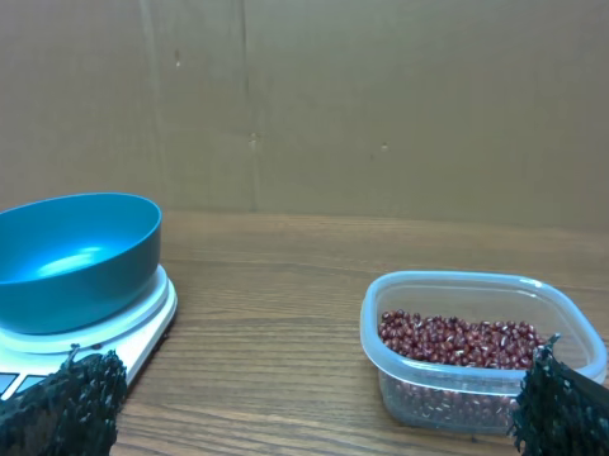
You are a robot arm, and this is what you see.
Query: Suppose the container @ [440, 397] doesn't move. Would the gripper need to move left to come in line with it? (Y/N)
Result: N.
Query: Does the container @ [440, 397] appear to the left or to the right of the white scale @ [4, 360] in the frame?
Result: Right.
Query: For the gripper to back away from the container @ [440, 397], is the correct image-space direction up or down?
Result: Up.
